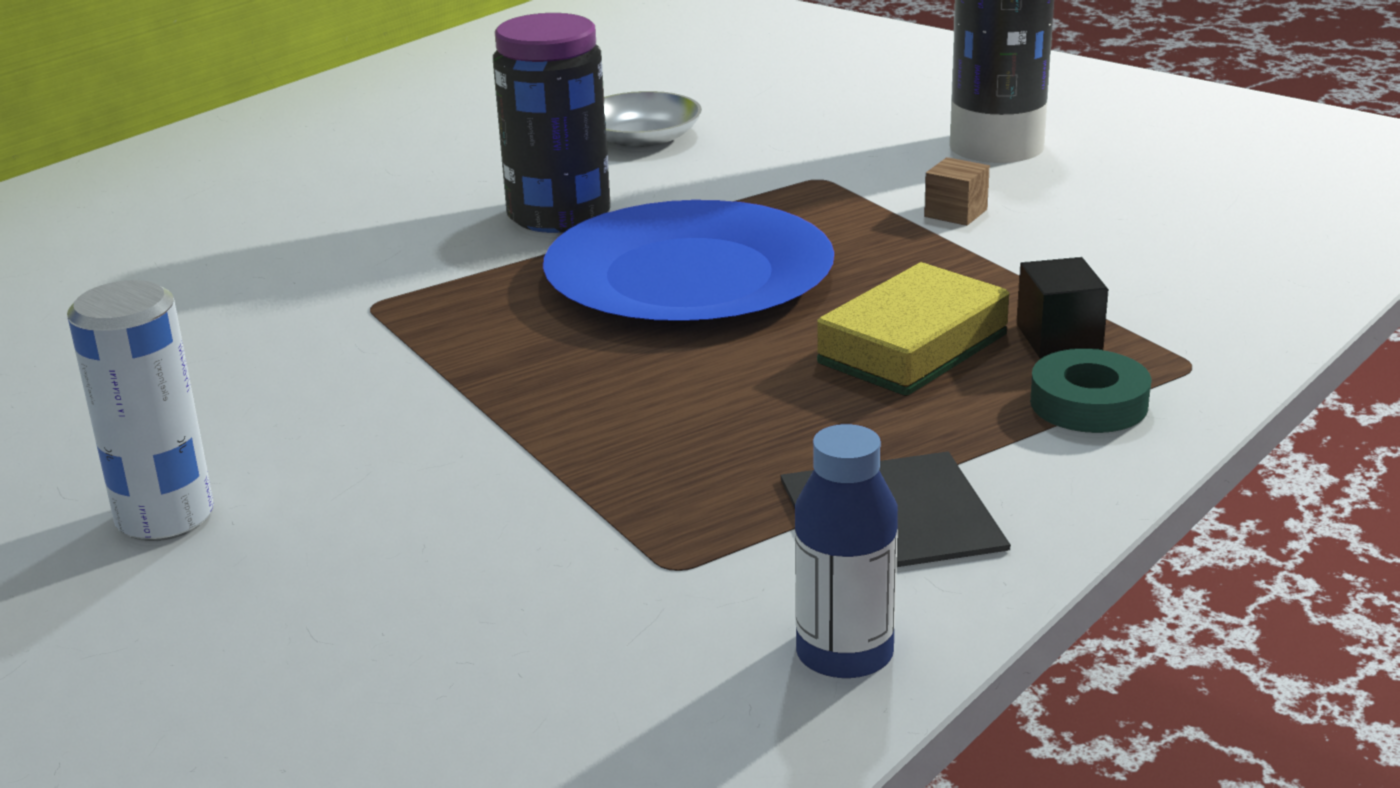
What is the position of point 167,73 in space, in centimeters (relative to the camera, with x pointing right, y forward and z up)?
(-45.8, 151.7, 27.6)

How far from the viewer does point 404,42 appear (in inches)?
67.48

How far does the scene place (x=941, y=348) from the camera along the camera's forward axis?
3.520 ft

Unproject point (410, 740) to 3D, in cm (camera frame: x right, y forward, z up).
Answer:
(-13.1, 79.8, -15.7)

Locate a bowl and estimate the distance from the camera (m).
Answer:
(648,117), 1.494 m

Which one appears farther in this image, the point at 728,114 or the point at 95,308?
the point at 728,114

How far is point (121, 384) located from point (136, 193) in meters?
0.539

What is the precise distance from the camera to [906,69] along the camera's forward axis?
1600mm

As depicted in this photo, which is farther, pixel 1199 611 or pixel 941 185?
pixel 1199 611

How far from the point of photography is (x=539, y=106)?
4.088 ft

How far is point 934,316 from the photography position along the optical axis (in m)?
1.085

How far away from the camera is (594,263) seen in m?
1.227

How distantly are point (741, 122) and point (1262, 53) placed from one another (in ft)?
8.083

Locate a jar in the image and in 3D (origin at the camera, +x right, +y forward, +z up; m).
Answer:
[551,120], at (-0.105, 1.251, 0.194)

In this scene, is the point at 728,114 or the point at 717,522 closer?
the point at 717,522

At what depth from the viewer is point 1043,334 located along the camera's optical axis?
3.578 feet

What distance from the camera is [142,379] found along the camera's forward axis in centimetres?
90.1

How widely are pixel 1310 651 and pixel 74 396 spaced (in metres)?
1.334

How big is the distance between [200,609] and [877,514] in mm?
352
